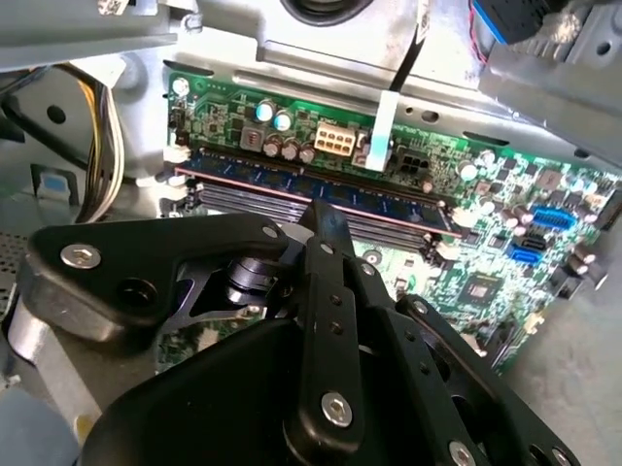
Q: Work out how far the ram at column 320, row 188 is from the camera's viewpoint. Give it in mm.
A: 184 mm.
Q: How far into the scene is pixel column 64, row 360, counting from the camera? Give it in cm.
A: Close to 6.3 cm.
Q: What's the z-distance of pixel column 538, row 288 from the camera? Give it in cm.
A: It's 23.4 cm away.
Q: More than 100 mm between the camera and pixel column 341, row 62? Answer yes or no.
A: yes
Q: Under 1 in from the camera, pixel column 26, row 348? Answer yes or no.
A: no
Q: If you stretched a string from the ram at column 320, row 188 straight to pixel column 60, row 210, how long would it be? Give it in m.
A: Estimated: 0.159 m.
